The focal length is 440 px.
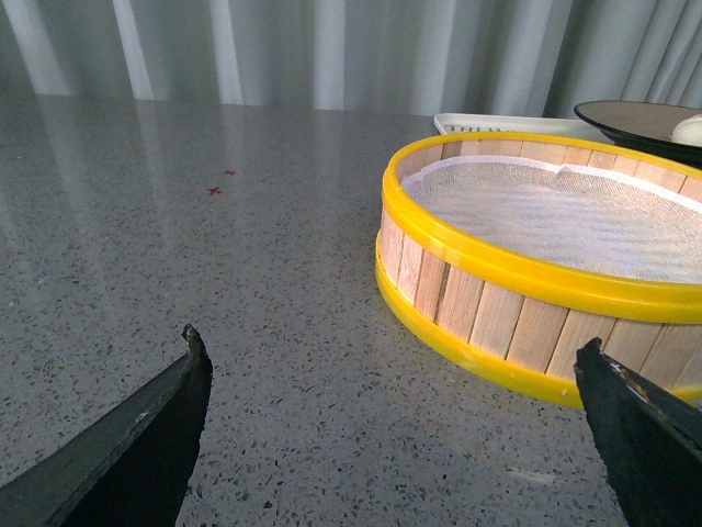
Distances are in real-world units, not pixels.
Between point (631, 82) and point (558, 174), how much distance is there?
44.7 centimetres

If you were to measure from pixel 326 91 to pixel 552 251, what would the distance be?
513 mm

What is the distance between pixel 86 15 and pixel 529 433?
78.9 cm

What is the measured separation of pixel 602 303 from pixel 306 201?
26.3 cm

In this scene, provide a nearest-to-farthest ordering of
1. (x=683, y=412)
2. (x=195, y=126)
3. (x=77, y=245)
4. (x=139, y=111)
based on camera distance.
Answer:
(x=683, y=412) < (x=77, y=245) < (x=195, y=126) < (x=139, y=111)

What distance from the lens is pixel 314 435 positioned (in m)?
0.180

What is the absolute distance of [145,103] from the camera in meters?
0.674

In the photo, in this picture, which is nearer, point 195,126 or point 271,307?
point 271,307

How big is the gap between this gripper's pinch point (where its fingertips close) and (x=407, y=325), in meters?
0.134

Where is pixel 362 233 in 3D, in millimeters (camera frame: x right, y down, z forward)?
(9, -28, 334)

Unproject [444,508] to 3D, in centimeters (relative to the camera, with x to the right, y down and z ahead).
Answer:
(3.4, 8.6, 15.7)

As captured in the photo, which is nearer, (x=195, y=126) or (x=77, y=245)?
(x=77, y=245)

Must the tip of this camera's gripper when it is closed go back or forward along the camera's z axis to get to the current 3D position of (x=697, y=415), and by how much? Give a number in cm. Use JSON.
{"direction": "back", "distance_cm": 2.7}

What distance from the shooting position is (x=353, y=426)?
18.5cm

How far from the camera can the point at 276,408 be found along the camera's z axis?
0.626ft

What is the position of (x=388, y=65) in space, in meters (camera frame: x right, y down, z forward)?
(0.059, -0.316, 0.672)

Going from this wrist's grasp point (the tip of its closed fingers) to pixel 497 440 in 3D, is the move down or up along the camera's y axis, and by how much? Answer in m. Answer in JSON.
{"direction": "down", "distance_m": 0.050}

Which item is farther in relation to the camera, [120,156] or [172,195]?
[120,156]

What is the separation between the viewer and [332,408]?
7.57 inches

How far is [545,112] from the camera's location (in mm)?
712

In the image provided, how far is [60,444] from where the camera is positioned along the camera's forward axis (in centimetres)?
17.1

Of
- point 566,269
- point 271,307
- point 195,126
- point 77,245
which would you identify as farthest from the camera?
point 195,126

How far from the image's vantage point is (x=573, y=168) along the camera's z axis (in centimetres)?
34.7

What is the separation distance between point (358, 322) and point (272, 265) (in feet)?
0.259

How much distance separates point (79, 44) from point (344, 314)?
690 mm

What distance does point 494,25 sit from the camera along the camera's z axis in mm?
640

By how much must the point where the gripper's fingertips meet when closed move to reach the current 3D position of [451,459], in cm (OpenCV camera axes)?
(3.1, 5.4, 7.2)
